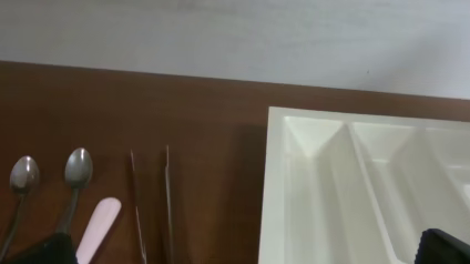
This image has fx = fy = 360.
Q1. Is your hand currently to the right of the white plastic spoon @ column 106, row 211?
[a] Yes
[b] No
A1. [a]

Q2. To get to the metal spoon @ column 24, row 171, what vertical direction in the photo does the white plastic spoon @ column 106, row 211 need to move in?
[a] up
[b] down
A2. [a]

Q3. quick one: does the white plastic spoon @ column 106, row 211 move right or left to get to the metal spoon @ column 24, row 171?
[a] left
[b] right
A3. [a]

